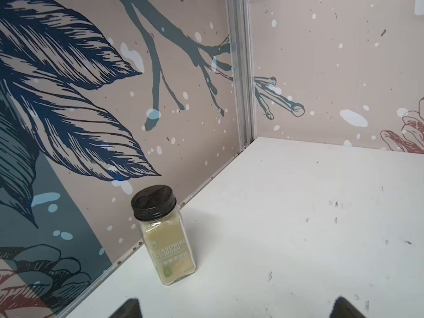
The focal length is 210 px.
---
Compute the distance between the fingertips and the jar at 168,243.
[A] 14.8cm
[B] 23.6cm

A

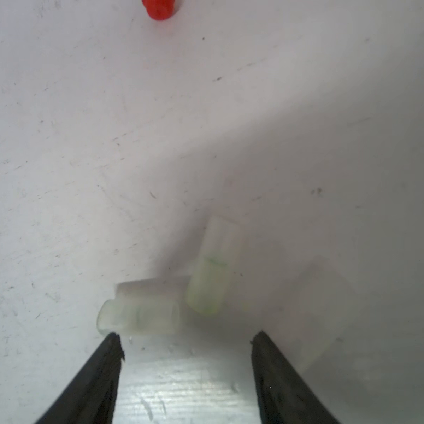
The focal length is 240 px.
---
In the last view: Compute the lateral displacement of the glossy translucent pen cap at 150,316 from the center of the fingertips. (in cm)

left 1.7cm

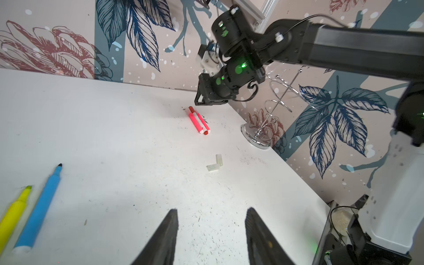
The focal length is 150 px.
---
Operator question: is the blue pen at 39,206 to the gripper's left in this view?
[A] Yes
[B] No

A

